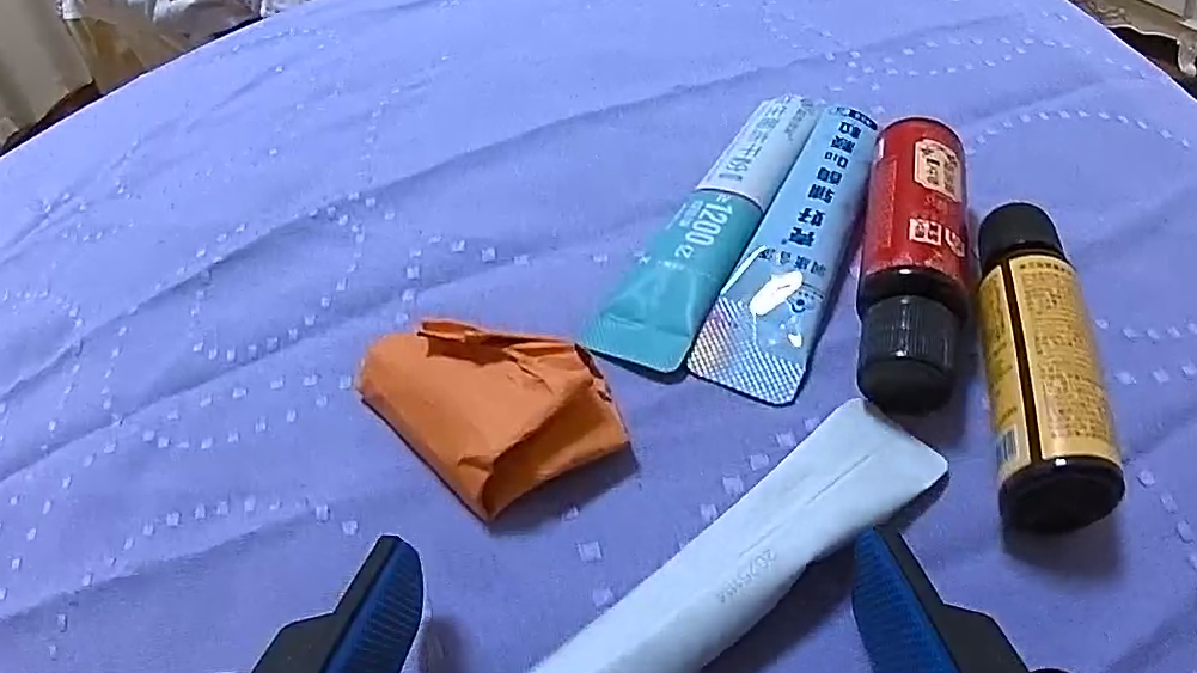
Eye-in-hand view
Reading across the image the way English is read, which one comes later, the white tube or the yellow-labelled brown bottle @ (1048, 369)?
The yellow-labelled brown bottle.
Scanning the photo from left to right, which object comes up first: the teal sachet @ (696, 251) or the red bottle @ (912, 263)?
The teal sachet.
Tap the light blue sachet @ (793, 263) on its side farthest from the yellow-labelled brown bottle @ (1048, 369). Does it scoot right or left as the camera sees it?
Right.
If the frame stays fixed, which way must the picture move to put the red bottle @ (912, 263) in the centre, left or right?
Left.
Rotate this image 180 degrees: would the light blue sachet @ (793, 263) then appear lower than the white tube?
Yes.
